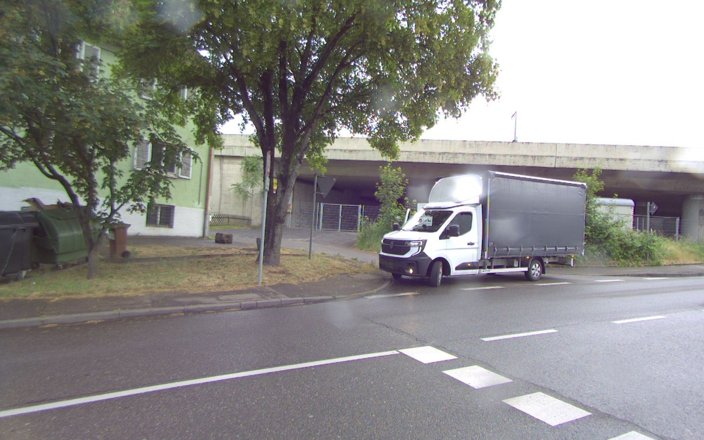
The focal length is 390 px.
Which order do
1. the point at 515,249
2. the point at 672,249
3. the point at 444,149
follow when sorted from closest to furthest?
the point at 515,249
the point at 672,249
the point at 444,149

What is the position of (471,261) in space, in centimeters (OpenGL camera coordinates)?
(349, -116, -1131)

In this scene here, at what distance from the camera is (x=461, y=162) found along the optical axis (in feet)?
102

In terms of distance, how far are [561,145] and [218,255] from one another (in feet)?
87.5

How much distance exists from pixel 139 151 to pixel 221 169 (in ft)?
55.7

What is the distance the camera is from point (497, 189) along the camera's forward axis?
11.6 m

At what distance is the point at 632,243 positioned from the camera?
18390mm

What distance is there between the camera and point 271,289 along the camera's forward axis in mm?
8535

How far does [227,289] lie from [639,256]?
1932 cm

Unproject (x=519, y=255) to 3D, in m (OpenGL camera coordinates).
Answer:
(5.72, -1.16, -13.16)

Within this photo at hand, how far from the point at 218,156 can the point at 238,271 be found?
25.0 meters

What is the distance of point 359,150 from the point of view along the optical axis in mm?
30737

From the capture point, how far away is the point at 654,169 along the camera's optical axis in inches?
1139

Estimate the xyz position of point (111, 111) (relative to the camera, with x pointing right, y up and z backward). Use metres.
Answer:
(-4.05, 1.76, -6.51)

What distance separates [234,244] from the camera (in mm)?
14909

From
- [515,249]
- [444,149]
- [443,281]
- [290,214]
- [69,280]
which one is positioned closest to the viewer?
[69,280]

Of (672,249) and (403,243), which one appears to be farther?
(672,249)

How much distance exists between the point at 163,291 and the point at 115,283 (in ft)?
4.16

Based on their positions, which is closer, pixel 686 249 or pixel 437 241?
pixel 437 241

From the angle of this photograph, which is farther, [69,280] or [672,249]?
[672,249]

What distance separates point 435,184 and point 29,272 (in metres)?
10.9

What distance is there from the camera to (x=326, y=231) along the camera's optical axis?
26.8 m

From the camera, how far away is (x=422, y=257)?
10.5 metres
